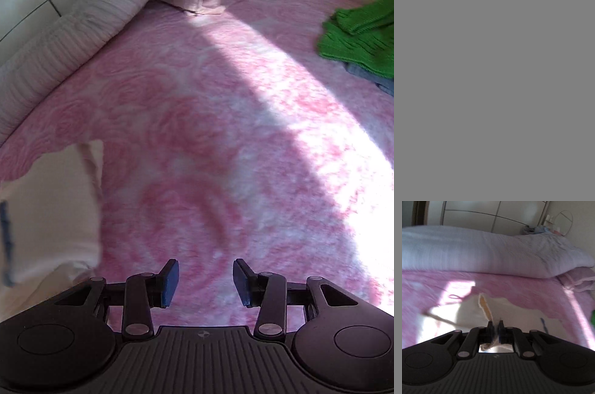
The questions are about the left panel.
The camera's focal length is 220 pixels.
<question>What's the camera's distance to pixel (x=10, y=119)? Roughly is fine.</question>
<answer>~35 centimetres</answer>
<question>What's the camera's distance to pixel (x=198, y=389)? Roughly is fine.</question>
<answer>~3 centimetres</answer>
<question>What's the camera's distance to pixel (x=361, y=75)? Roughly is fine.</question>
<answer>~20 centimetres</answer>
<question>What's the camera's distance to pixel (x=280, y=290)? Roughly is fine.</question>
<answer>~8 centimetres</answer>
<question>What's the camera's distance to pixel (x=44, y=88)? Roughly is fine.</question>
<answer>~36 centimetres</answer>
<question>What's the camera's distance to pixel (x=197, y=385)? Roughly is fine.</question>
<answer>~4 centimetres</answer>
